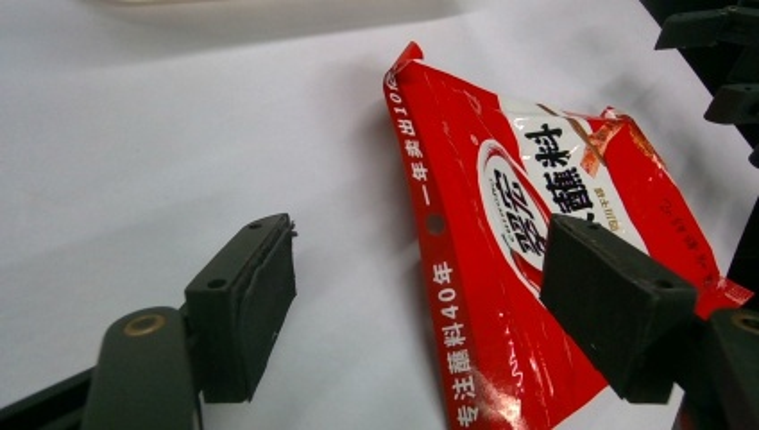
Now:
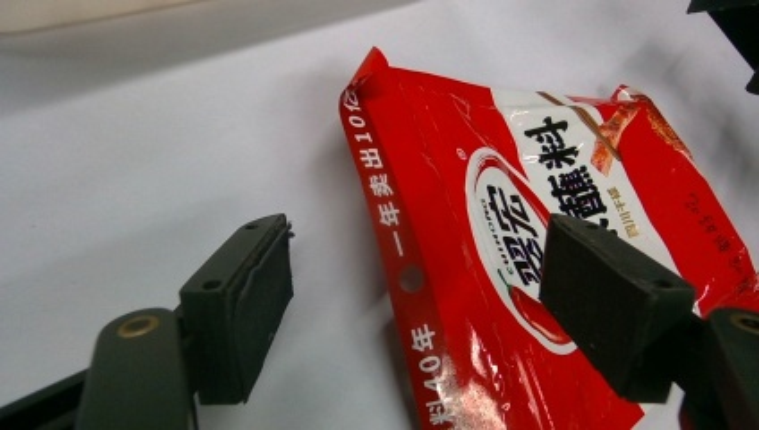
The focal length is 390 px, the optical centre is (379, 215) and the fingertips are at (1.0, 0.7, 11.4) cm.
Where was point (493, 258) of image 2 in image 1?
[498, 225]
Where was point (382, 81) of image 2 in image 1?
[414, 72]
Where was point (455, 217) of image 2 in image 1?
[469, 186]
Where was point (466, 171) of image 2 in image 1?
[478, 153]
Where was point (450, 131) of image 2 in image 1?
[465, 121]
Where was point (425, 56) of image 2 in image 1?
[445, 63]
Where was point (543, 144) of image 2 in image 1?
[540, 145]
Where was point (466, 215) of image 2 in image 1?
[477, 187]
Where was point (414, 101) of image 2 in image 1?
[438, 92]
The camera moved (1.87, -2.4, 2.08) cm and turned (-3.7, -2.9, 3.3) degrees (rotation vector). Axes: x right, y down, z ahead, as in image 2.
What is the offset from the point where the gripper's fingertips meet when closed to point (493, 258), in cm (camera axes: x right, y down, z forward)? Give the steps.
In image 1: (498, 225)
Lens distortion: small
With the camera's turn undone = (498, 225) rotated by (3.7, 2.9, -3.3) degrees = (520, 192)
Parallax in y = 192 - 258 = -66 px
Pixels from centre = 192 - 215 = -23 px
Depth = (focal length × move down - pixels from centre × move ahead) / parallax = (390 × (-2.4) - (-23) × 2.08) / (-66) = (-936 - (-47.84)) / (-66) = -888.16 / (-66) = 13.5 cm
Right of the camera = (x - centre x) × depth / focal length = (493 - 379) × 13.5 / 390 = 3.9 cm
Down from the camera = (y - centre y) × depth / focal length = (258 - 215) × 13.5 / 390 = 1.5 cm
From the fingertips = (right, down, depth) - fingertips = (3.9, 1.5, 13.5) - (1.0, 0.7, 11.4) = (2.9, 0.8, 2.1) cm
Between the fingers? no
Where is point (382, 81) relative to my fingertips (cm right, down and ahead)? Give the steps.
In image 1: (414, 72)
Lens distortion: small
With the camera's turn undone = (414, 72) rotated by (3.7, 2.9, -3.3) degrees = (426, 39)
Parallax in x = 426 - 382 = 44 px
Pixels from centre = 426 - 379 = 47 px
Depth = (focal length × move right - pixels from centre × move ahead) / parallax = (390 × 1.87 - 47 × 2.08) / 44 = (729.3 - 97.76) / 44 = 631.54 / 44 = 14.4 cm
Right of the camera = (x - centre x) × depth / focal length = (382 - 379) × 14.4 / 390 = 0.1 cm
Down from the camera = (y - centre y) × depth / focal length = (81 - 215) × 14.4 / 390 = -4.9 cm
From the fingertips = (right, down, depth) - fingertips = (0.1, -4.9, 14.4) - (1.0, 0.7, 11.4) = (-0.9, -5.6, 3.0) cm
Between the fingers? no
